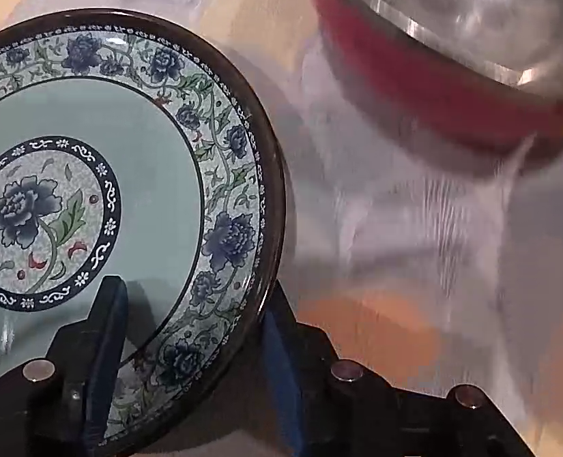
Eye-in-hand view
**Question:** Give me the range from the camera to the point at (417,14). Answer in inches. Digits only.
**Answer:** 6.0

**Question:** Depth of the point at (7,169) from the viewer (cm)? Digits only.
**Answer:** 13.3

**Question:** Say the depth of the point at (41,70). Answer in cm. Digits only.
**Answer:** 14.1

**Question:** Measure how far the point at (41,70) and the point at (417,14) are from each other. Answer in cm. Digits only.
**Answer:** 15.8

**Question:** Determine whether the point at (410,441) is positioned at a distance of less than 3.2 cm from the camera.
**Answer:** no

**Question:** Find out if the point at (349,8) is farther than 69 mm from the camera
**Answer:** yes

